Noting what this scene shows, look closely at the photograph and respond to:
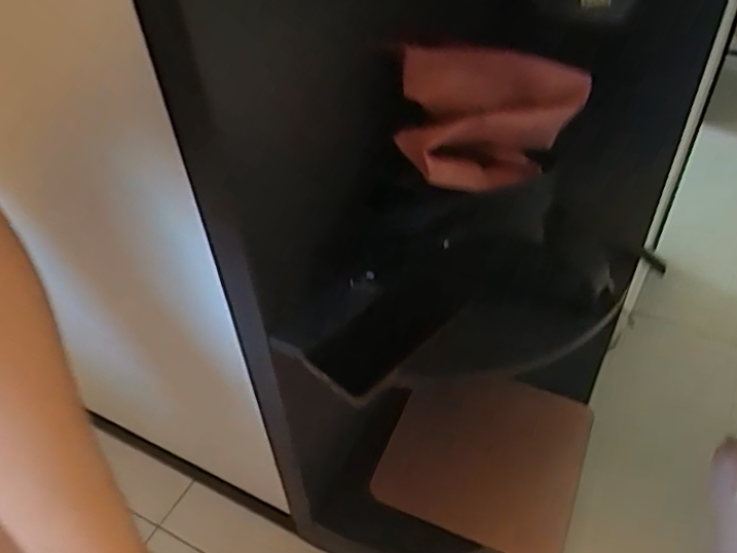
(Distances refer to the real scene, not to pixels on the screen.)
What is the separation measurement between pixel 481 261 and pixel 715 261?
1.043 metres

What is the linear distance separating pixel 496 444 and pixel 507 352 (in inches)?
13.79

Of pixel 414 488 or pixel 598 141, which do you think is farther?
pixel 414 488

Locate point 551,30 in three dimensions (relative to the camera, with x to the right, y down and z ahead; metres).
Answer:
(0.170, -0.229, 0.584)

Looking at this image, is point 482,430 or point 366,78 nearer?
point 366,78

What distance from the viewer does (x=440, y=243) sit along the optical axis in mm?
660

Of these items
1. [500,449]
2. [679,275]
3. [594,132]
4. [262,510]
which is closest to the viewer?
[594,132]

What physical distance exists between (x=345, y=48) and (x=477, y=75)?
14.7 centimetres

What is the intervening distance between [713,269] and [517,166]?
981mm

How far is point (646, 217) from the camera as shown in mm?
988

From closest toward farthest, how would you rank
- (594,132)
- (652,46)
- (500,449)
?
(652,46) < (594,132) < (500,449)

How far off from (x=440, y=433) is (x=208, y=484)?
1.353 feet

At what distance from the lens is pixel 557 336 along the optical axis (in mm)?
596

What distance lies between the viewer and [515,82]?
2.171 feet

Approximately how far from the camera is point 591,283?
0.608 meters

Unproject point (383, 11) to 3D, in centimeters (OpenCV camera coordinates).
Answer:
(1.7, -29.3, 69.5)

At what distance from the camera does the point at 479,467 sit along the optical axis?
2.995 ft

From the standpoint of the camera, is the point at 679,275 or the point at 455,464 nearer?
the point at 455,464

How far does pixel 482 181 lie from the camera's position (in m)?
0.627

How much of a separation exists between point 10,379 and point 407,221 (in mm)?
430

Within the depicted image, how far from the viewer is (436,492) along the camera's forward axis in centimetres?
92.8

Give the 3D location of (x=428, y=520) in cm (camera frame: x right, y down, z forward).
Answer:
(8.6, 35.3, 90.9)

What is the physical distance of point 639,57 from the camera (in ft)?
2.091
